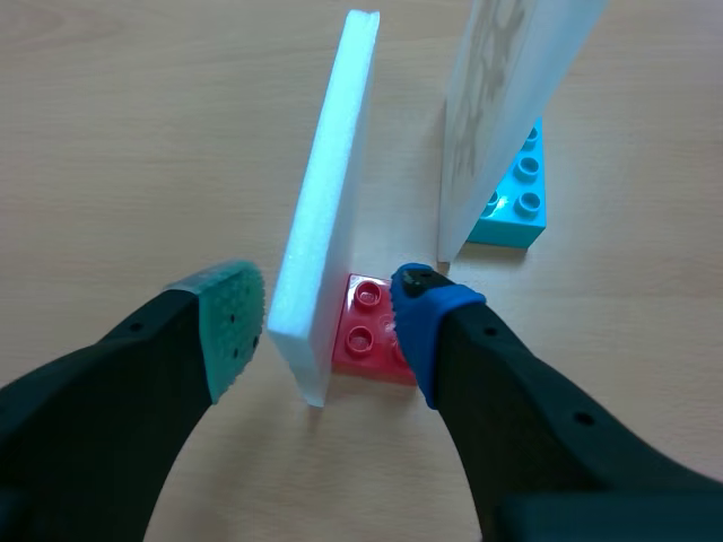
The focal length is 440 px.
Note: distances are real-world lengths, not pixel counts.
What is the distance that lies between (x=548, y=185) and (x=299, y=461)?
0.530 ft

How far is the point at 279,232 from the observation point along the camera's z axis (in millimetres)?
197

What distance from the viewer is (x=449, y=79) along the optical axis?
23.3 centimetres

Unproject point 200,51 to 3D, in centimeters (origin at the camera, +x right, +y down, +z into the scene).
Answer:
(-9.0, -11.7, 23.5)

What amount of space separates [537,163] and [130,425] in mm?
163

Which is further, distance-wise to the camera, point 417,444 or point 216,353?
point 417,444

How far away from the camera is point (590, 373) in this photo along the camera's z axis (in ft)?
0.578

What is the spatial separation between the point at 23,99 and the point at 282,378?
7.69 inches

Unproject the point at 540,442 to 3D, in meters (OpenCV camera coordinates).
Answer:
(0.024, 0.025, 0.062)

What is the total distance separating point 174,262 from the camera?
0.620 ft

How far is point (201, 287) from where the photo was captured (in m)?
0.098

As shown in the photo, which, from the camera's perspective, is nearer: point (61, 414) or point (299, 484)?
point (61, 414)

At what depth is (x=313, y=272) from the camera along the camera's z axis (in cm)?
8.9

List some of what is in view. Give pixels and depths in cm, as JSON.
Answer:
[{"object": "cyan brick", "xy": [517, 198], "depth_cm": 17.0}, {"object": "red base brick", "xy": [371, 339], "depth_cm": 15.9}]

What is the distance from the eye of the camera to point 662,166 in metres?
0.214

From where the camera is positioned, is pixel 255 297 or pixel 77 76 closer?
pixel 255 297

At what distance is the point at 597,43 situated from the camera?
0.245 m

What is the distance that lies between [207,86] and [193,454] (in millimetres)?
176
